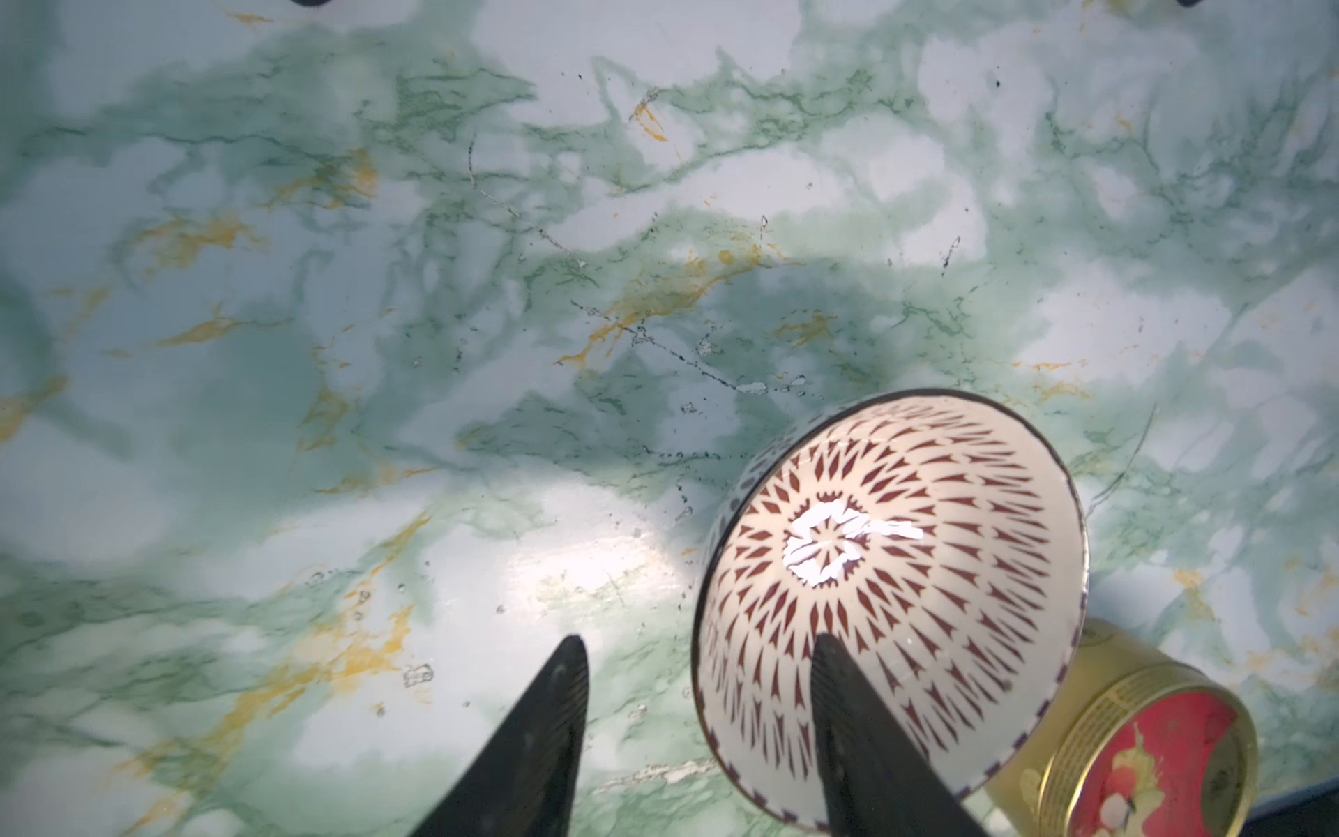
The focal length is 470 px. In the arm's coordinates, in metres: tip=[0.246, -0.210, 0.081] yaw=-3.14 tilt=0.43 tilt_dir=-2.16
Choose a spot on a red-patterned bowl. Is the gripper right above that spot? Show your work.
Red-patterned bowl: pixel (890, 579)
Spot straight below the gripper: (640, 526)
Error right in the picture ≈ 0.087 m
Error up in the picture ≈ -0.020 m
Picture right, in the arm's axes = (cos(yaw), sin(yaw)) = (cos(-3.14), sin(-3.14)) = (-1.000, -0.002)
Picture up, in the arm's axes = (-sin(yaw), cos(yaw)) = (0.002, -1.000)
Move = error right * picture right + error up * picture up = 0.087 * (-1.000, -0.002) + (-0.020) * (0.002, -1.000) = (-0.087, 0.020) m
New position = tip + move = (0.246, -0.210) + (-0.087, 0.020) = (0.159, -0.190) m
Distance to move = sqrt((-0.087)^2 + 0.020^2) = 0.089 m
Lined up (within 0.02 m)? 0.089 >= 0.02, so no
